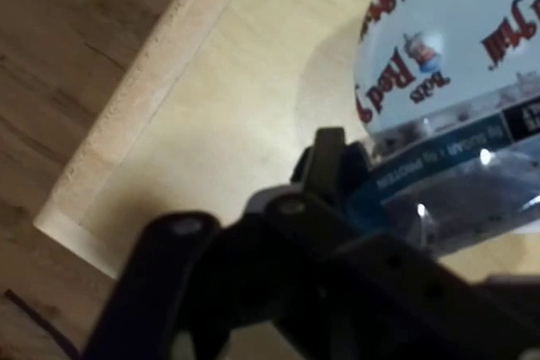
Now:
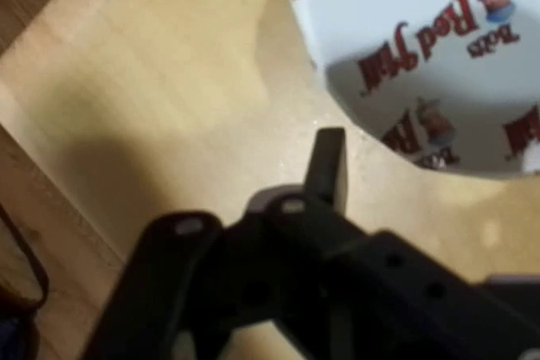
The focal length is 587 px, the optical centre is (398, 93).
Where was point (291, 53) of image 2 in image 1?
hidden
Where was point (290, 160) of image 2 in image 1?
hidden
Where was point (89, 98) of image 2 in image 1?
[150, 209]
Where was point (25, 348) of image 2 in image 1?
out of view
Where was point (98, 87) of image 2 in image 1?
[157, 197]
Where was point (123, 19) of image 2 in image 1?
[168, 133]
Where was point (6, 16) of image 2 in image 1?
out of view
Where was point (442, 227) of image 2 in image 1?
[496, 249]
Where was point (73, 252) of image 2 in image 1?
[96, 318]
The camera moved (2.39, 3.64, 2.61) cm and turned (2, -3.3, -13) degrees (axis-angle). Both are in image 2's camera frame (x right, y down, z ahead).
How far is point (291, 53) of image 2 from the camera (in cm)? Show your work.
In image 1: hidden, so can't triangulate
Depth ≈ 23.6 cm
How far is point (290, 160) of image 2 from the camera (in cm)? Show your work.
In image 1: hidden, so can't triangulate
Depth ≈ 24.7 cm
